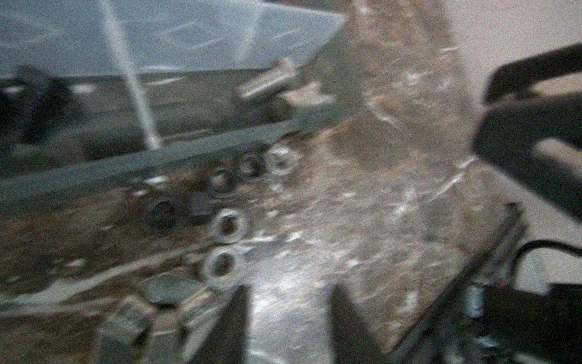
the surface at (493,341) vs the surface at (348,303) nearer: surface at (348,303)
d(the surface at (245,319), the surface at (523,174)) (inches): 4
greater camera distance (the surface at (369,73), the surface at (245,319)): surface at (369,73)
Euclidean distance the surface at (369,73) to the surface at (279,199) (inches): 8
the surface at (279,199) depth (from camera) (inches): 6
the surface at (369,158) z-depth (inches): 9
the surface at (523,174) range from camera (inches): 3
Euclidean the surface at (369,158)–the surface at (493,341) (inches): 10
